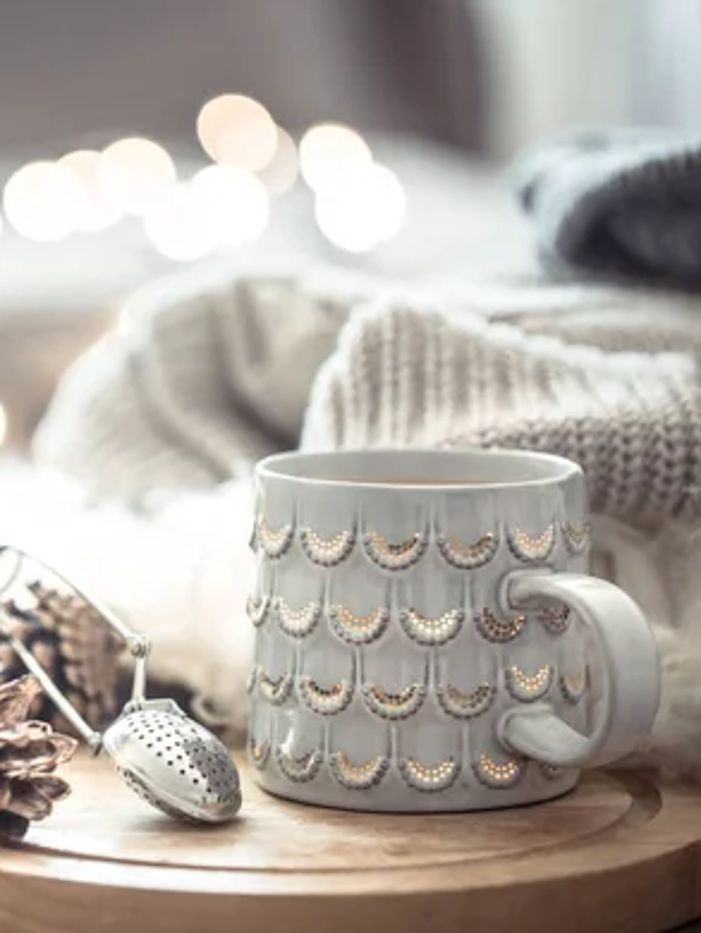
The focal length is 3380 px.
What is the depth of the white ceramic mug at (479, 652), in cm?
91.8
